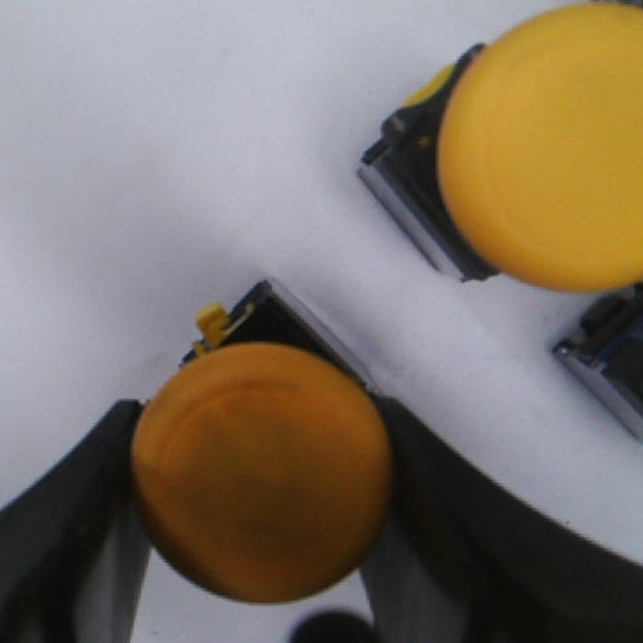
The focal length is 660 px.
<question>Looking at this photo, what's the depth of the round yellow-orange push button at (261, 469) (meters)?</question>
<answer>About 0.093 m</answer>
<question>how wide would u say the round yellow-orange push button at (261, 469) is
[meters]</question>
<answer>About 0.038 m</answer>
